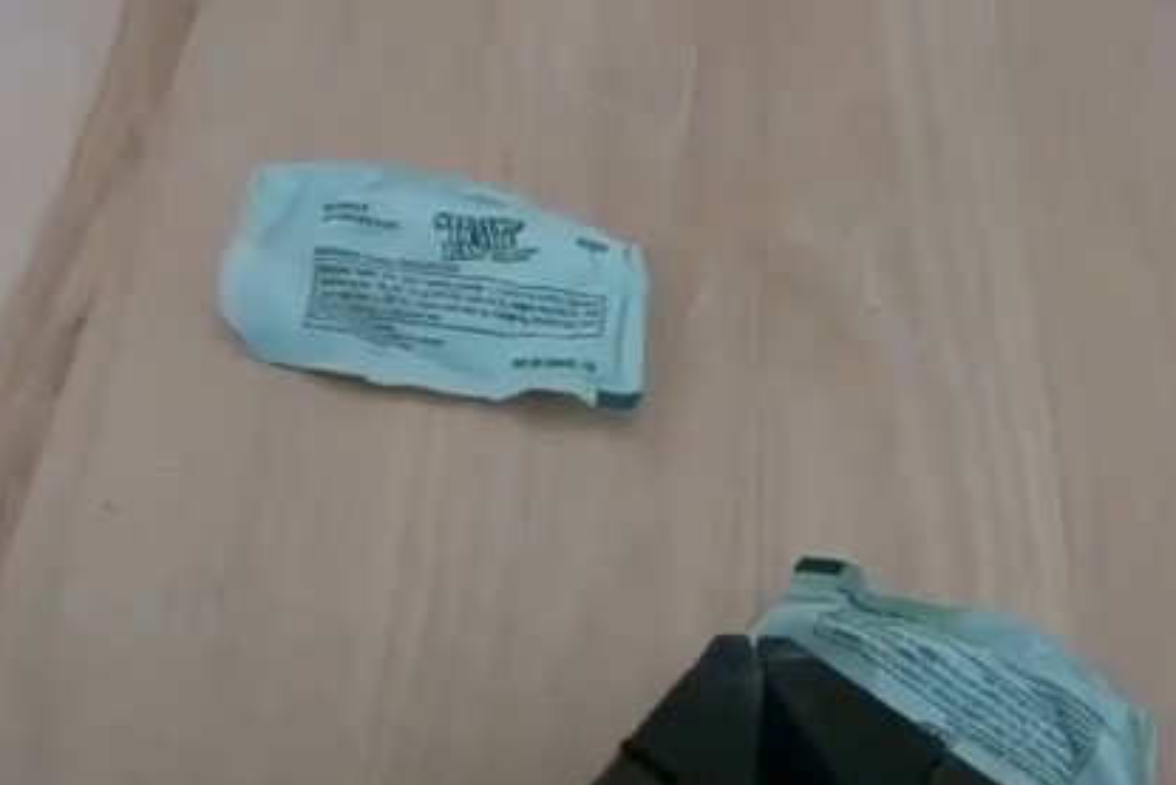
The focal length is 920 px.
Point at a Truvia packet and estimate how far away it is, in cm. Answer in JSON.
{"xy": [406, 281], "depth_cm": 13.2}
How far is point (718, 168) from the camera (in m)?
0.15
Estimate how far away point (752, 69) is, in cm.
16.3
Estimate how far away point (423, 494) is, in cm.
12.2
